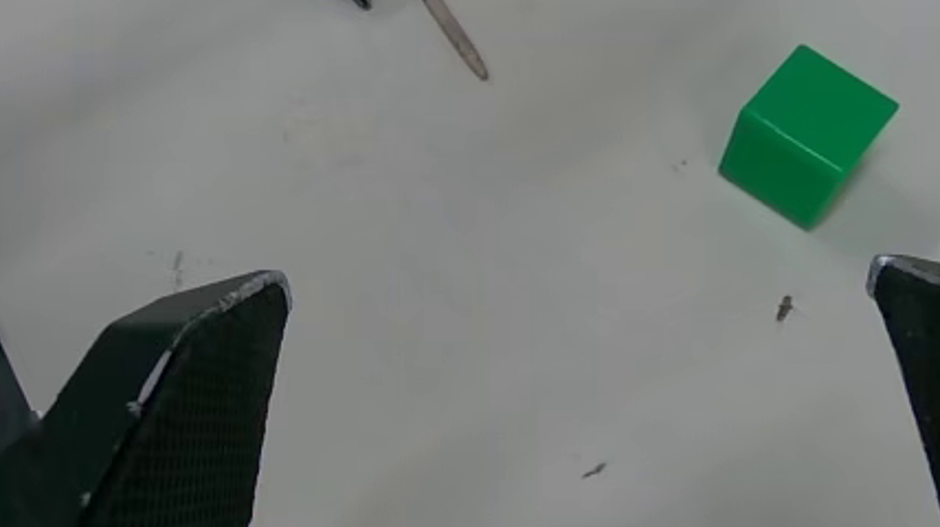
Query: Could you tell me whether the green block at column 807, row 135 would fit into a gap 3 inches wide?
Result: yes
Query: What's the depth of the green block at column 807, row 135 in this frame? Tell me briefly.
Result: The green block at column 807, row 135 lies at roughly 203 millimeters from the camera.
